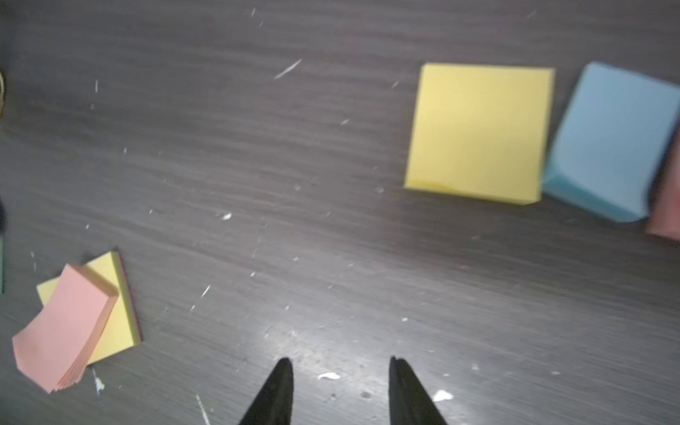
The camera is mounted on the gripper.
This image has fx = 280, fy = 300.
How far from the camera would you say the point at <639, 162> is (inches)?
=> Approximately 6.0 in.
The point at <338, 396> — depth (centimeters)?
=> 19.4 cm.
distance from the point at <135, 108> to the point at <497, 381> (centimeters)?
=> Around 34.3 cm.
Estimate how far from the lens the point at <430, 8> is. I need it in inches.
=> Roughly 7.7 in.
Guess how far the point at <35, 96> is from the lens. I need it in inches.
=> I'd estimate 11.0 in.
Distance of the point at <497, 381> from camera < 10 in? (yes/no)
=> yes
